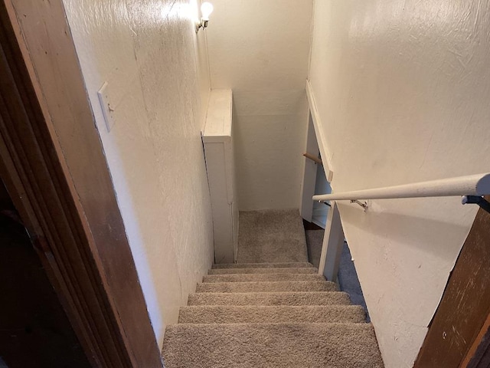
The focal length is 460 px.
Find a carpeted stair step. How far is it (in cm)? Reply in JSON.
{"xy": [272, 314], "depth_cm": 171.4}
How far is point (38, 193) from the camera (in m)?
0.913
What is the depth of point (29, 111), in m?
0.856
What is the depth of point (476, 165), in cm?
98.7
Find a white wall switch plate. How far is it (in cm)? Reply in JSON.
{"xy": [106, 106], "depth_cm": 109.5}
